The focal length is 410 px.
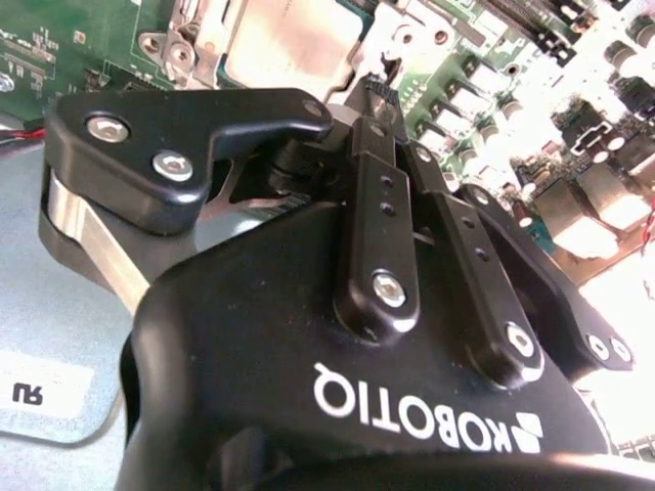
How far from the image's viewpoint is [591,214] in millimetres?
174

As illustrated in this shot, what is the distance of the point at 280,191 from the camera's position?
0.10 m

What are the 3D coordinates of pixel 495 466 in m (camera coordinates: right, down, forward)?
(0.021, 0.027, 0.050)

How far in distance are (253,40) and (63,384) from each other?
0.434 feet

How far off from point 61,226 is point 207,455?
2.19 inches

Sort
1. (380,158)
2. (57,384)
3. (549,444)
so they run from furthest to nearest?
(57,384) → (380,158) → (549,444)

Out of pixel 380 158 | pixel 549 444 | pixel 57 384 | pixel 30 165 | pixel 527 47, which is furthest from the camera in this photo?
pixel 30 165

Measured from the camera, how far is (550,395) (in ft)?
0.23

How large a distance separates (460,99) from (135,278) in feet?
0.46

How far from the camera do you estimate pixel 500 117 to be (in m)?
0.17

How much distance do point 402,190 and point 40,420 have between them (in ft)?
0.41

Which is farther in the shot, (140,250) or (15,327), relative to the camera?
(15,327)

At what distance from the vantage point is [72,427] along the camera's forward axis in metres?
0.12

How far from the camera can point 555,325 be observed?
3.53 inches

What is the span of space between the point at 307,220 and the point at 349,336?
0.03m

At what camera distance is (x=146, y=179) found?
0.07 metres

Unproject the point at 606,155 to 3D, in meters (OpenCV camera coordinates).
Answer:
(0.117, -0.037, 0.169)

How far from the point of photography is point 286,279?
0.07m

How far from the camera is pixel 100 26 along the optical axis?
0.497 feet

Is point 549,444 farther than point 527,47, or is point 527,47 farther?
point 527,47

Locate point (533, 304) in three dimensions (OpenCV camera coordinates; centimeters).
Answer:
(4.9, 1.4, 9.6)
